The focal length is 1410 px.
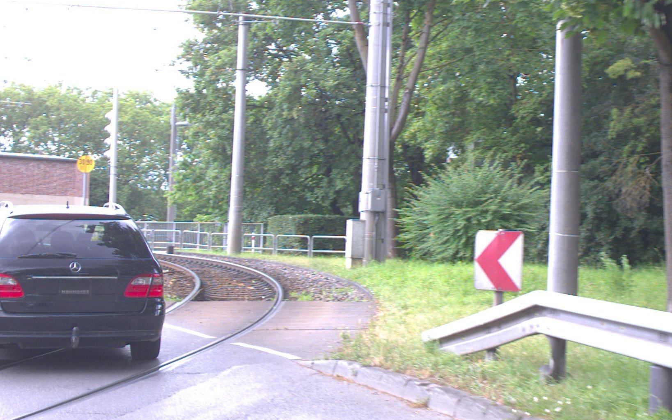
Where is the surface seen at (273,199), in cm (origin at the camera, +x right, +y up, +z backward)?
(-231, 40, -5221)

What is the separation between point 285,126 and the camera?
5164cm

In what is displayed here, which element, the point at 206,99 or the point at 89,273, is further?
the point at 206,99

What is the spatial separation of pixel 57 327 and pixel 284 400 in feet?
7.31

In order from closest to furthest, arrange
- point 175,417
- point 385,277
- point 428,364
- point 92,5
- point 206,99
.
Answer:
point 175,417 → point 428,364 → point 385,277 → point 92,5 → point 206,99

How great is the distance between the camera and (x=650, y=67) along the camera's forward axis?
38.1 meters

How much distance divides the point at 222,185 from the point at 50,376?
42751mm

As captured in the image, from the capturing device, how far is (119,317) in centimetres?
1202

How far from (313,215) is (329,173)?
5996 millimetres

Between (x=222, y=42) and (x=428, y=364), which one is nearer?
(x=428, y=364)

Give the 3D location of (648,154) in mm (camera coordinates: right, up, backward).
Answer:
(8114, 1431, -36430)

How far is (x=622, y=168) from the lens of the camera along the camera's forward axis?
37179mm

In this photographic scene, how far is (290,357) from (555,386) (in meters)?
4.13

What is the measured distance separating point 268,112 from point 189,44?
12.6 feet

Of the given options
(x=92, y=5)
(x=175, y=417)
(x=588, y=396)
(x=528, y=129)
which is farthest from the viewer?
(x=528, y=129)

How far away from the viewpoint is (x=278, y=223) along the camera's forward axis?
52.1 metres

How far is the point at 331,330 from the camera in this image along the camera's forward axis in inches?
644

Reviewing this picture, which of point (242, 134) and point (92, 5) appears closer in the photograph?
point (92, 5)

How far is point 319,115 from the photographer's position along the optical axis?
170 feet

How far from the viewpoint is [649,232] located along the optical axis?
3685 centimetres

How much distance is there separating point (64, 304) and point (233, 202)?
4275cm

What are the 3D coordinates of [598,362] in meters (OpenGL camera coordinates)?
(2.03, -1.17, -10.86)

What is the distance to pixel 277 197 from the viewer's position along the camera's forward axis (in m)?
51.9
